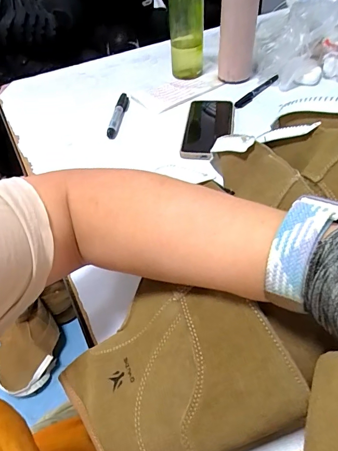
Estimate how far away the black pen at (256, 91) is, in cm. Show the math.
Edge pixels: (234, 108), (278, 76)
Physical size across the line of sight: about 10.2 cm
Size in the image = sqrt((278 - 234)^2 + (108 - 76)^2) = 54 px
Focal length: about 360 px
Depth = focal length * physical size / size in the image = 360 * 10.2 / 54 = 68.0 cm
